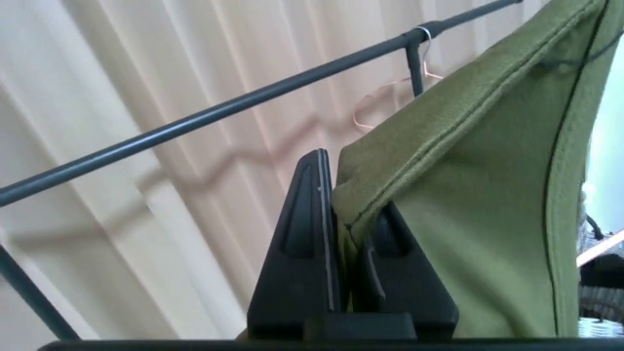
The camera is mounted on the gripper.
How far from the camera would you say the spot at <51, 313> is?
1. 148 mm
2. 257 mm
3. 448 mm
3. 448 mm
I'm wondering how far the spot at <51, 313> is from the spot at <116, 94>.
1. 1240 mm
2. 651 mm
3. 341 mm
4. 2364 mm
3. 341 mm
Between the spot at <116, 94> and the spot at <98, 282>, how much farther out is the latter?
1. 60 mm
2. 121 mm
2. 121 mm
Please compute the straight-line distance between the spot at <118, 195> and the spot at <261, 193>.
1. 620 mm
2. 287 mm
2. 287 mm
What's the z-distance of the spot at <261, 193> from the camera?
1. 165 mm
2. 722 mm
3. 345 mm
4. 79 mm
2. 722 mm
Guess how far the spot at <147, 271> is from the lens.
1. 711 mm
2. 372 mm
1. 711 mm
Depth of the spot at <118, 195> from the viewer?
1. 391 mm
2. 626 mm
3. 153 mm
4. 244 mm
2. 626 mm
Can you measure the spot at <147, 271> to the spot at <242, 75>?
1. 483 mm
2. 312 mm
1. 483 mm
